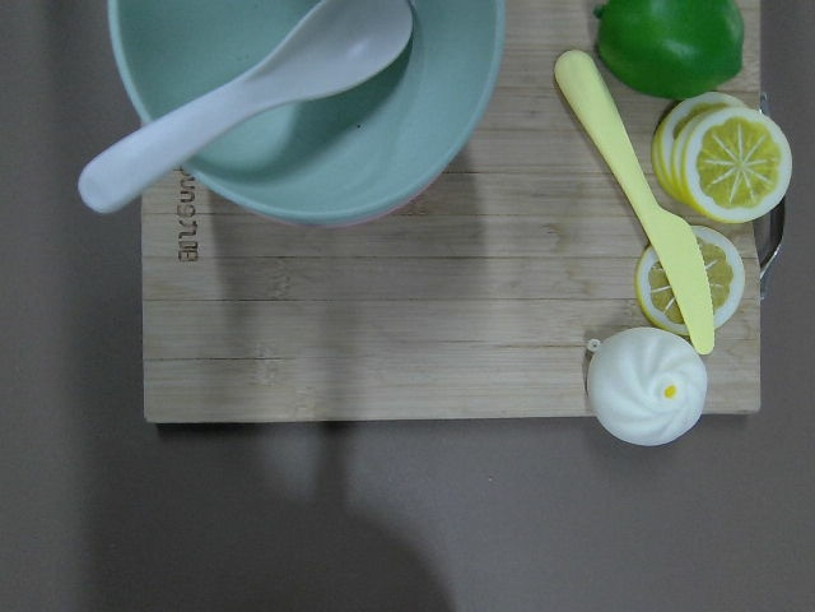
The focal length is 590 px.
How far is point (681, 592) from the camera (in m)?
0.33
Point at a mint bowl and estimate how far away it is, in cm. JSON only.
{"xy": [338, 160], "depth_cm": 25.5}
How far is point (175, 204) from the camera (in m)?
0.31
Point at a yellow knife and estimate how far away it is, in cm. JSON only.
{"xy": [669, 232], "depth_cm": 30.9}
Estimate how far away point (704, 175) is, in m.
0.30
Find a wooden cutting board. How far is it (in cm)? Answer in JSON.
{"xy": [456, 306], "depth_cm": 31.3}
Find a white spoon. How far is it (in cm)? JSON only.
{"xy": [347, 41], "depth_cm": 24.3}
